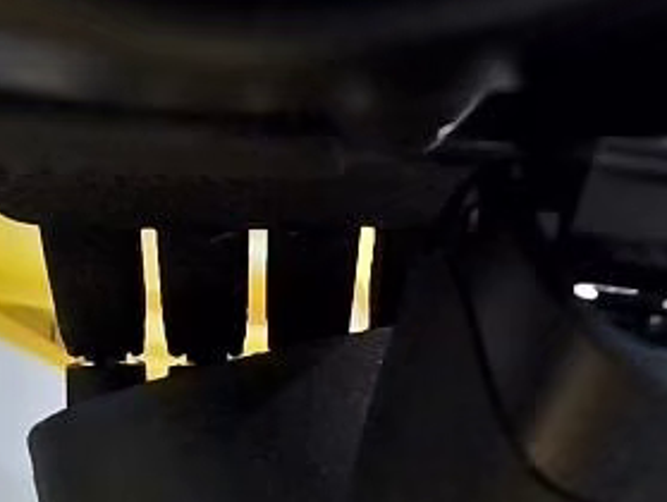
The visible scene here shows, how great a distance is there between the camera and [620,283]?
0.072m

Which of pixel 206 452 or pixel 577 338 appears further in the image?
pixel 206 452

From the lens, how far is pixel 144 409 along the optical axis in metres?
0.108

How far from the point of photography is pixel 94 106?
61mm

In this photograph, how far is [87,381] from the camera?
0.137 m

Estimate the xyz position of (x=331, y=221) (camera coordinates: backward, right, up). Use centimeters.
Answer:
(-9.2, -0.1, 0.4)

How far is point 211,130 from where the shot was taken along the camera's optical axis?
6.3 cm

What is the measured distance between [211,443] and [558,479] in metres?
0.055

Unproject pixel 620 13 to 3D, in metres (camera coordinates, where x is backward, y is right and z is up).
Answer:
(-0.060, 0.021, 0.017)

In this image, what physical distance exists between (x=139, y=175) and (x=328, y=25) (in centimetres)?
2.5

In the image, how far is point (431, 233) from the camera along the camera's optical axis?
7.8 cm

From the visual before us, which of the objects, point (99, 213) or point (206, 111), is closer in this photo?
point (206, 111)

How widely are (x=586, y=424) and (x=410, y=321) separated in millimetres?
20

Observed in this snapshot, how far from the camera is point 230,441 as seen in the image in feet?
0.338

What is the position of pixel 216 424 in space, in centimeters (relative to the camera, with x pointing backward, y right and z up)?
(-10.4, -1.7, -2.5)

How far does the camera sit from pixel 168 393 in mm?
108

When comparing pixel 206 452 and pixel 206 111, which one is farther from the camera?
pixel 206 452

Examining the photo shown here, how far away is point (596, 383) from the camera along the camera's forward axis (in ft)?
0.205

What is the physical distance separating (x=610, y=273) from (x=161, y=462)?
6.7cm

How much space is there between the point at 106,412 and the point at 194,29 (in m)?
0.072

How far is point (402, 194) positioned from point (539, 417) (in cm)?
2.9
